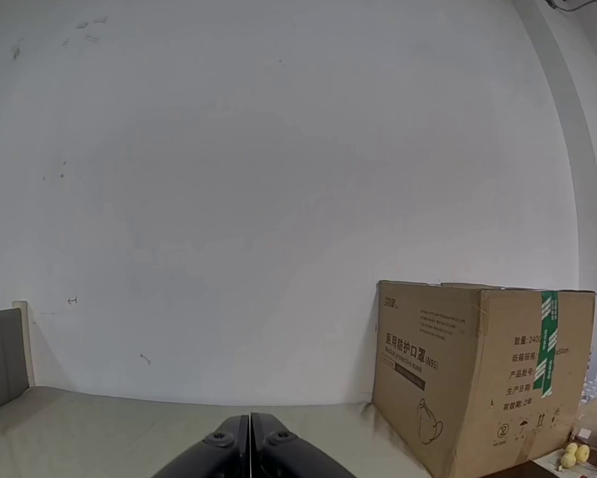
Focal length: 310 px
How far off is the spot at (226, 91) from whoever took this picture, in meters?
1.203 m.
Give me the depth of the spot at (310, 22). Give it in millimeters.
1302 mm.
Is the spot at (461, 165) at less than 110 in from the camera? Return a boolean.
True
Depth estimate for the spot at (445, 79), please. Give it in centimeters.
135.8 cm.
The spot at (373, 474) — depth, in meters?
0.621 m.
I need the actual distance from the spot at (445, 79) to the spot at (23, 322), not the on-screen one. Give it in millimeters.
2287 mm.
